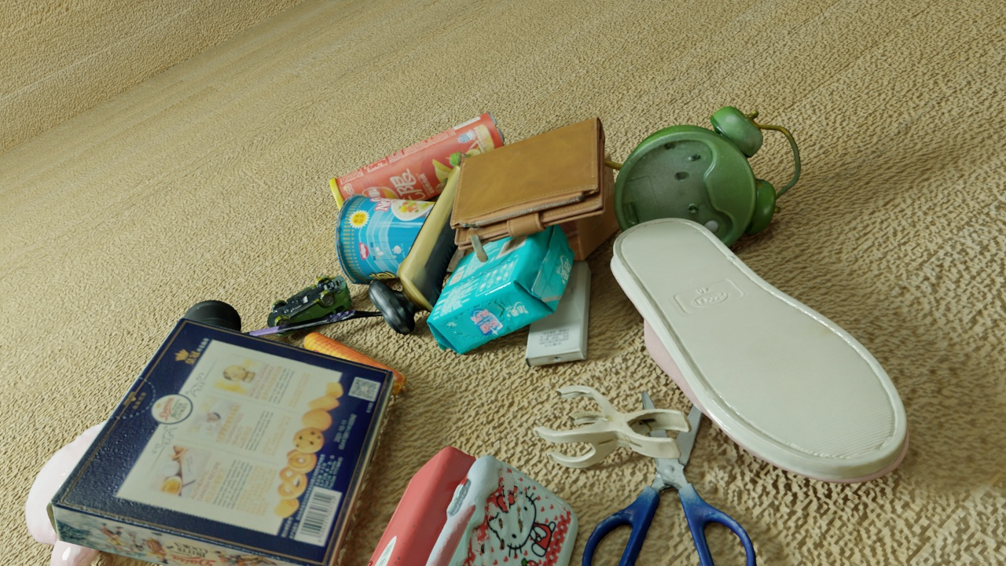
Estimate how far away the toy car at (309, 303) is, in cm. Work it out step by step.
Opposite edges: (268, 314), (349, 290)
Real size across the line of sight ~ 8.9 cm
Size in pixels = sqrt((349 - 268)**2 + (314 - 290)**2) = 84 px
Focal length ~ 720 px
Depth = focal length * real size / size in pixels = 720 * 8.9 / 84 = 76.3 cm
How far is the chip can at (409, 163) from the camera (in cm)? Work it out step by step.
Opposite edges: (338, 206), (502, 136)
Real size across the line of sight ~ 21.8 cm
Size in pixels = sqrt((502 - 338)**2 + (206 - 136)**2) = 178 px
Depth = focal length * real size / size in pixels = 720 * 21.8 / 178 = 88.2 cm
